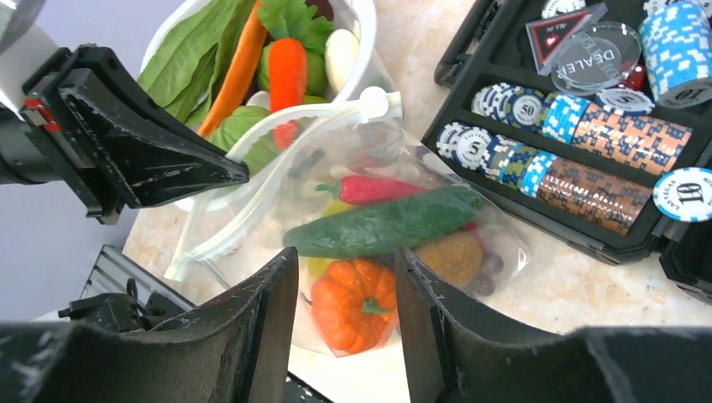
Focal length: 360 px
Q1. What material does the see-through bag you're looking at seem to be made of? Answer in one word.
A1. Plastic

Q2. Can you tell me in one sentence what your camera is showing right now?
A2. Black gripper fingers are in front of a clear bag of toy-like vegetables, with a bowl of more vegetables behind it and a black case of poker chips to the right.

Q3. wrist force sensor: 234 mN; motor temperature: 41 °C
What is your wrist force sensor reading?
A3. 234 mN

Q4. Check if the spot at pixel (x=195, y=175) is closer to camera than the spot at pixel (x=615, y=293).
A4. yes

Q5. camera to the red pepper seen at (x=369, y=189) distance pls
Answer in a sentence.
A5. In camera coordinates, the red pepper seen at (x=369, y=189) has a depth of 11.9 in.

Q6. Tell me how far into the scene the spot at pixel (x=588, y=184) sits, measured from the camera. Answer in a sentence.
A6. The spot at pixel (x=588, y=184) has a depth from the camera of 10.7 in.

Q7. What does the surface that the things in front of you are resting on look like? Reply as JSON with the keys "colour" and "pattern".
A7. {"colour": "beige", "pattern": "mottled, stone-like"}

